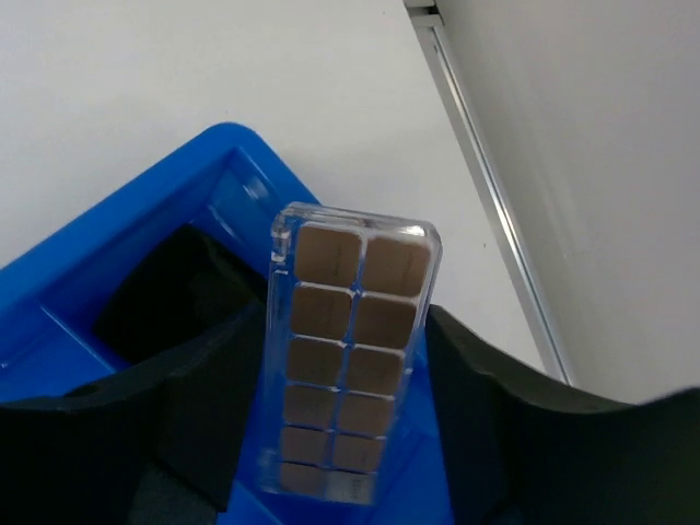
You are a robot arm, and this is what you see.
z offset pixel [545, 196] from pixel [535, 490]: 30.4 cm
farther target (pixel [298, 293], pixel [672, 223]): pixel [672, 223]
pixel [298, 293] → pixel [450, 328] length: 4.7 cm
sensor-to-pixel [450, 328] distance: 11.8 cm
